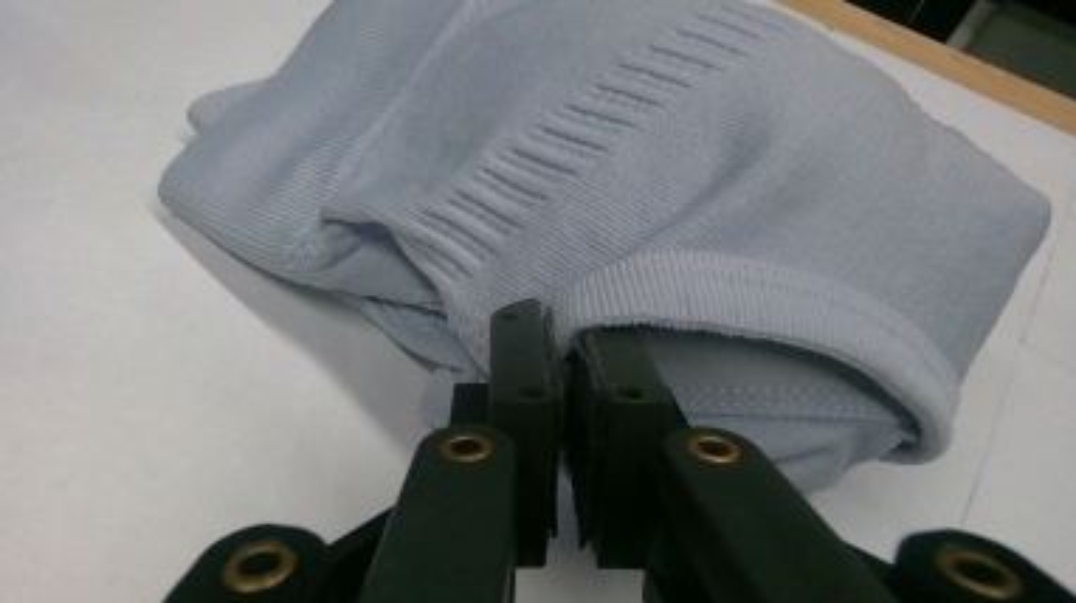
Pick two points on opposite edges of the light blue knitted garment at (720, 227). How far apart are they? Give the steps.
Physical span ≈ 17.6 cm
Endpoints: (267, 80), (995, 317)
Apparent span = sqrt((995 - 267)^2 + (317 - 80)^2) = 766 px
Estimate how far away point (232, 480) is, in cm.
12.3
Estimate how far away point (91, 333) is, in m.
0.138
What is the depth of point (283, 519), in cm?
12.0
